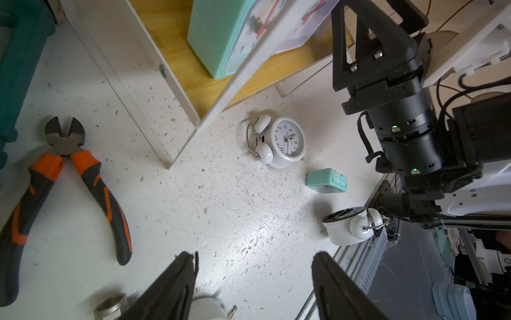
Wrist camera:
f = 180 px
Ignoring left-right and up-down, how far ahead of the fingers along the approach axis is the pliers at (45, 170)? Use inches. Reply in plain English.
The approach depth from the fingertips to the pliers at (45, 170) is about 3.2 inches.
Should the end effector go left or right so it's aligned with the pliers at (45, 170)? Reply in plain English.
With the gripper as reference, the pliers at (45, 170) sits to the left.
